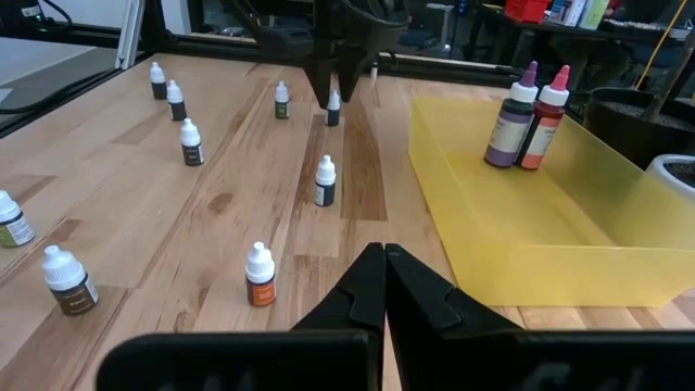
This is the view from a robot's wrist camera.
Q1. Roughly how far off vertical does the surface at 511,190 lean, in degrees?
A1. 89°

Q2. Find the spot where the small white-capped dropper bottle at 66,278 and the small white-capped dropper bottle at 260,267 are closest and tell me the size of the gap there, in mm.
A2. 94 mm

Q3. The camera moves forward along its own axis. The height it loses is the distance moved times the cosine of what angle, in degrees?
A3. 55°

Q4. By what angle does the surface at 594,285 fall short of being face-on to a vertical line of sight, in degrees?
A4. 89°

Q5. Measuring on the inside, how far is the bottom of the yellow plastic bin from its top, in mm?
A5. 66 mm

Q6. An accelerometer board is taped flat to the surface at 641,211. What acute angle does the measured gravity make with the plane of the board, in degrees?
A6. 2°

